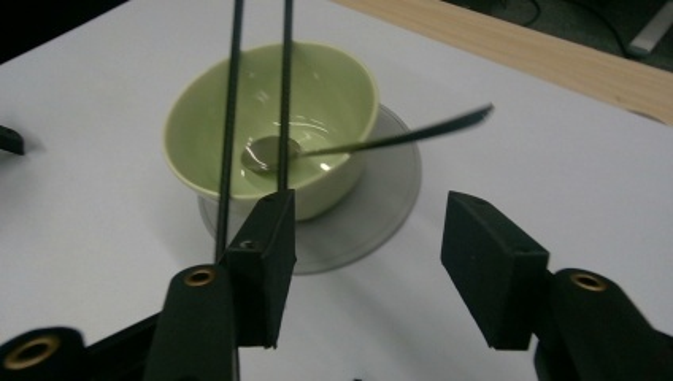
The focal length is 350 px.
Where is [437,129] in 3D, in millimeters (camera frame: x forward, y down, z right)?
(122, -22, 36)

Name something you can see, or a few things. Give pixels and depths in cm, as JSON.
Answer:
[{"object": "small grey plate", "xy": [381, 215], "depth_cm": 22.1}, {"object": "green bowl", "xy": [270, 135], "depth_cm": 25.1}, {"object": "spoon", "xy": [373, 142], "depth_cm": 15.2}]

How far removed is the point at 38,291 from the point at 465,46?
40.8 centimetres

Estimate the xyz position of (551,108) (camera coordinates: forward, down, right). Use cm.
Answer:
(26.2, -6.2, 16.5)

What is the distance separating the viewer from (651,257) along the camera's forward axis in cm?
19.2

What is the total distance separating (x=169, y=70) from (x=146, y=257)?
20.6cm

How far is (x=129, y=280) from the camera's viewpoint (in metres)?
0.221

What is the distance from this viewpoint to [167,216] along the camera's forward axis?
24.5 centimetres

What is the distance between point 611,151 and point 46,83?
51.3 cm

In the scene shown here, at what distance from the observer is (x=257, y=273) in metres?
0.070

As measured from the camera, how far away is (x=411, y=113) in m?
0.275

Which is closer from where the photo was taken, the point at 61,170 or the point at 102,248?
the point at 102,248

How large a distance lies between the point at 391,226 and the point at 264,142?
10.8 centimetres

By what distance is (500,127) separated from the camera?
0.842ft

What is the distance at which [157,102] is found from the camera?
31.9cm

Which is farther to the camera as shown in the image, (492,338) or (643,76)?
(643,76)

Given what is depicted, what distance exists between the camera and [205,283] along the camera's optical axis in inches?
2.60
